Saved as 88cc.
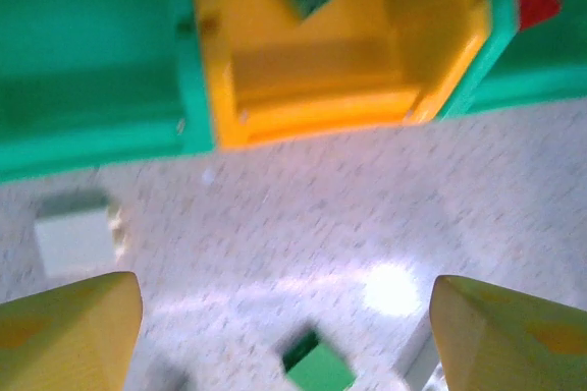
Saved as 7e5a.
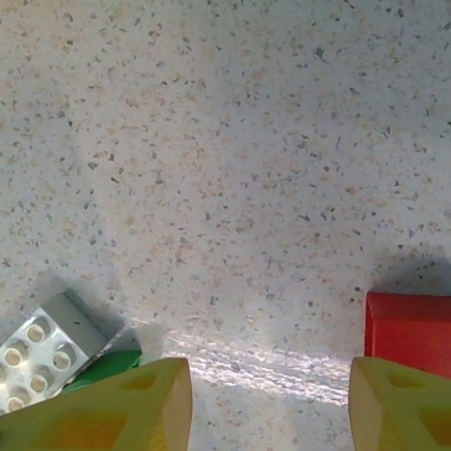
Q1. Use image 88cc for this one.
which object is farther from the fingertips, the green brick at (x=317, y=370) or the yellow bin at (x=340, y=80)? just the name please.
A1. green brick

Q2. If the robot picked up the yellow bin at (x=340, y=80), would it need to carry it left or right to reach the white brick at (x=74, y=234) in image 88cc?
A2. left

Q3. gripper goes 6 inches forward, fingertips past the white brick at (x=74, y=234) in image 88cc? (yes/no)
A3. Yes.

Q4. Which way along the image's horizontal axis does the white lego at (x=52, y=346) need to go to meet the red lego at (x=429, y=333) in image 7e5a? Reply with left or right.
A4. right

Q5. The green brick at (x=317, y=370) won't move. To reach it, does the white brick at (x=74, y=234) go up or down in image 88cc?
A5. down

